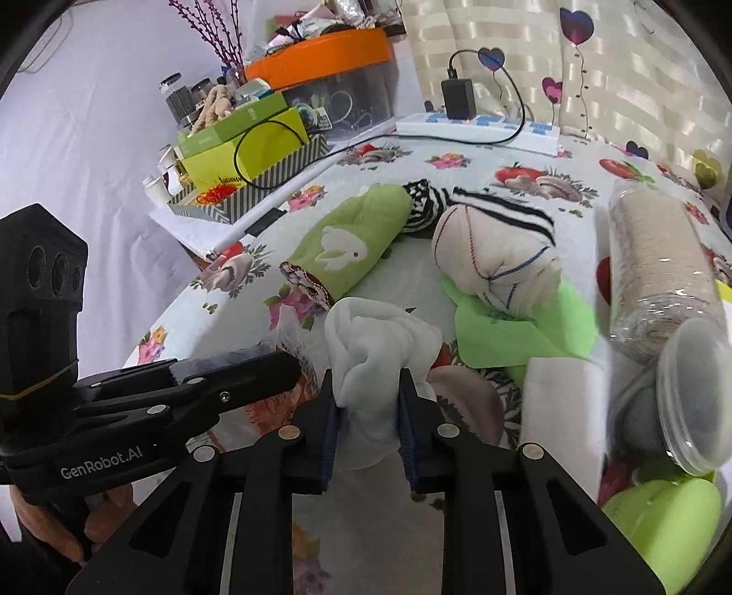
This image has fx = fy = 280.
> What's the z-distance of the point at [471, 221] from the camera?
148 mm.
> Which would the camera see as farther away: the point at [476, 204] or the point at [169, 418]?
The point at [476, 204].
> How much further away from here is the point at [195, 295] than the point at [360, 253]?
69 mm.
> Give the depth of the point at [599, 221] relative to the camera.
181 mm.
> Please give distance of the point at [169, 418] from the point at [360, 253].
156 mm.
